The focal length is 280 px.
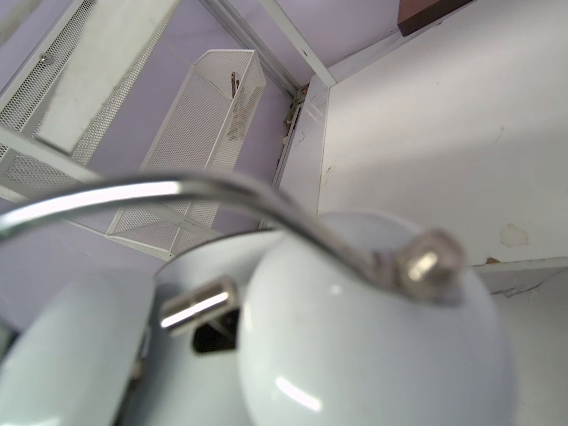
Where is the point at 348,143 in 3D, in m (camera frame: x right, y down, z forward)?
(0.057, -0.057, 0.248)

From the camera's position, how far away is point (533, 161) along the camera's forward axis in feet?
0.471

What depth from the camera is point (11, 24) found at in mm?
109

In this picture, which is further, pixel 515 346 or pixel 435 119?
pixel 515 346

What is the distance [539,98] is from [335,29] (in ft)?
1.633

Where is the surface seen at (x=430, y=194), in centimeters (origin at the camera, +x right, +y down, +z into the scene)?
(9.3, -1.1, 17.5)

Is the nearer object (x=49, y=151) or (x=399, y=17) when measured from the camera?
(x=49, y=151)

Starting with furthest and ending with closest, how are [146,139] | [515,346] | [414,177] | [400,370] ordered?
1. [146,139]
2. [515,346]
3. [414,177]
4. [400,370]

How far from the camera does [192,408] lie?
0.068m

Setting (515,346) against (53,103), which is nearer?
(53,103)

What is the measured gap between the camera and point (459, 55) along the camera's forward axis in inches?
8.04

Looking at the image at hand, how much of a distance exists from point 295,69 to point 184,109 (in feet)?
1.006

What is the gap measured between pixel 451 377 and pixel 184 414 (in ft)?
0.203

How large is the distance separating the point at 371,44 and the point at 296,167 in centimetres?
27.6

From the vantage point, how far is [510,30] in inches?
7.18

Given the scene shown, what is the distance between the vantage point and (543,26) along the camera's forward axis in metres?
0.168

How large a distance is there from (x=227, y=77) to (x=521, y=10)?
435 millimetres

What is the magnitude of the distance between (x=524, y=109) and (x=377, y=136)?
0.094 m

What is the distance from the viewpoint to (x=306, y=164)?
0.552m

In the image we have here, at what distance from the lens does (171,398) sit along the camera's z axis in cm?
7.1

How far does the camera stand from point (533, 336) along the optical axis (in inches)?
9.26

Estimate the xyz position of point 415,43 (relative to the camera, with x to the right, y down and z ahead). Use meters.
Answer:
(0.115, -0.137, 0.242)

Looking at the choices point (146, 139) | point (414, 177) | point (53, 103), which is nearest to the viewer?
point (53, 103)
